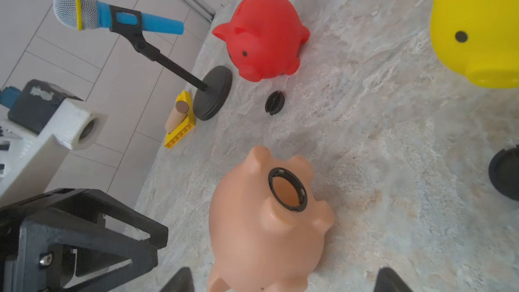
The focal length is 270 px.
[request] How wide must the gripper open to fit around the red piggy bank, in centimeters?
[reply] about 11.2 cm
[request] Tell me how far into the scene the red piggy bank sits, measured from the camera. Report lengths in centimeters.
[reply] about 35.3 cm
